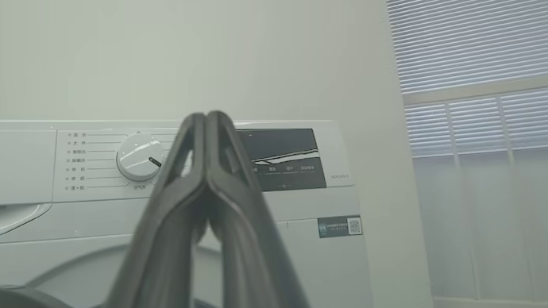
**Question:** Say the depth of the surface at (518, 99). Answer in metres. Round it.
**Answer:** 1.71 metres

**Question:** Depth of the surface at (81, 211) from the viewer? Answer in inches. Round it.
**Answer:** 17 inches

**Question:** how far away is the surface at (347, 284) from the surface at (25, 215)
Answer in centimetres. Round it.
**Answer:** 41 centimetres

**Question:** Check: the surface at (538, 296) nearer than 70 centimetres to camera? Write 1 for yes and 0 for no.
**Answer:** 0

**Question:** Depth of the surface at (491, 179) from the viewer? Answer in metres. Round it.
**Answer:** 1.81 metres

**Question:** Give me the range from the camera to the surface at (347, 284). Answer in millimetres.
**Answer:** 553 millimetres

